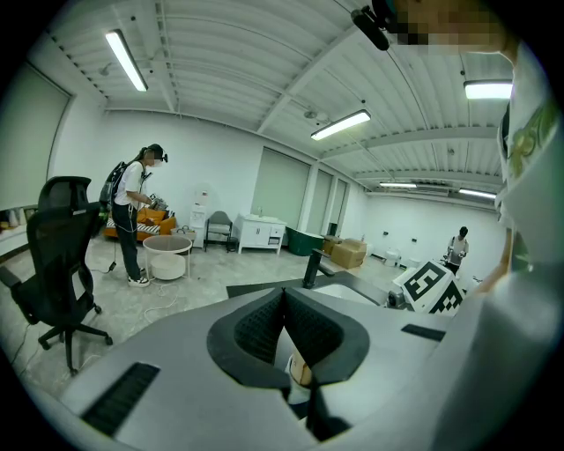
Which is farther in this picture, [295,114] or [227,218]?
[227,218]

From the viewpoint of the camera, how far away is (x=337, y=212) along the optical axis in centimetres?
496.8

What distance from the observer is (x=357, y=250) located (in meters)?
3.382

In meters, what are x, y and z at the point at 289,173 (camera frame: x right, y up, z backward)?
(0.171, 1.510, -3.764)

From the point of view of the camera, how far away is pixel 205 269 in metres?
1.942

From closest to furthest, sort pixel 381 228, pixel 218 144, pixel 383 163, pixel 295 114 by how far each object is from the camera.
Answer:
pixel 295 114, pixel 218 144, pixel 383 163, pixel 381 228

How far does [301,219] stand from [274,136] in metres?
2.530

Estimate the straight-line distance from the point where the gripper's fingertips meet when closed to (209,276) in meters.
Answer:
2.144

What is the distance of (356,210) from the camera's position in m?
5.142

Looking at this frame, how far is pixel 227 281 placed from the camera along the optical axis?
70.42 inches

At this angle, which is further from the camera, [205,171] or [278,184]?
[278,184]

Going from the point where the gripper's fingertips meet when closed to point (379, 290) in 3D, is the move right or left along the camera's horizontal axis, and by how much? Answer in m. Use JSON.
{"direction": "right", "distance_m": 0.609}

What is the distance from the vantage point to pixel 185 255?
2.132 meters

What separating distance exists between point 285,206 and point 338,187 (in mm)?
2370

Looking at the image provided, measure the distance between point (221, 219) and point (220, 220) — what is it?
0.101ft

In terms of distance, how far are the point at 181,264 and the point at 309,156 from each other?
4.213 metres

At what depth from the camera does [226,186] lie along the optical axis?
2.957 m

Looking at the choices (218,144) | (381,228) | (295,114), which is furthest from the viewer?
(381,228)

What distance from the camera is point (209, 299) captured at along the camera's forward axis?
1.329 meters

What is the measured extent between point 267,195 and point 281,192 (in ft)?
1.474

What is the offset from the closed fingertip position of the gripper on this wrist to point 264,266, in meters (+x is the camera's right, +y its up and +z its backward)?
(-0.383, -0.769, -2.468)

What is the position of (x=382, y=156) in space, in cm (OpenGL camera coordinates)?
(265.4, 186.7, -289.0)

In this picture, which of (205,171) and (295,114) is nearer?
(295,114)

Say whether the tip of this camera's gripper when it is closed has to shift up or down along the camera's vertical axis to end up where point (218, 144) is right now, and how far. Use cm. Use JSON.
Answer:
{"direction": "up", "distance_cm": 196.8}

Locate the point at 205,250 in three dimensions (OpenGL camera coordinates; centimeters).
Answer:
(-166.3, -54.2, -259.2)

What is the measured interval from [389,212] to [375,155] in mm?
2821

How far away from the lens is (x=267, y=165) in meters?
3.395
